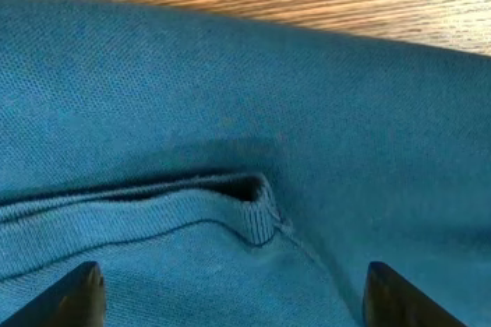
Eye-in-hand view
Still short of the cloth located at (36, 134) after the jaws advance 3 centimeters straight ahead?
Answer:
Yes
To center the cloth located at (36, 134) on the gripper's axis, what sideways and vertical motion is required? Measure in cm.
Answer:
Left 6.2 centimeters; up 0.8 centimeters
